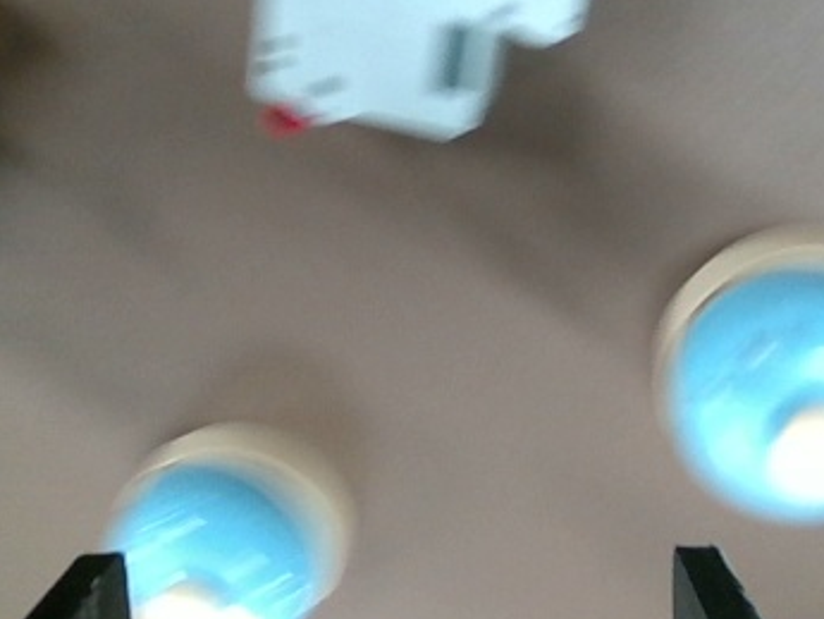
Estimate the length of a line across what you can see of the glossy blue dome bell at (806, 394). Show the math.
Physical size ≈ 6.5 cm
Edges: (806, 235), (806, 522)
Size in pixels = 522 - 235 = 287 px
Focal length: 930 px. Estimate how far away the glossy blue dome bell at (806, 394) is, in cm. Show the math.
Depth = focal length * physical size / size in pixels = 930 * 6.5 / 287 = 21.1 cm
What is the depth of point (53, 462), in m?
0.29
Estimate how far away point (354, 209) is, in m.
0.24
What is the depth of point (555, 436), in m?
0.25
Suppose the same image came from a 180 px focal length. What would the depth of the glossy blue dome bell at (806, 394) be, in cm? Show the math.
Depth = focal length * physical size / size in pixels = 180 * 6.5 / 287 = 4.1 cm
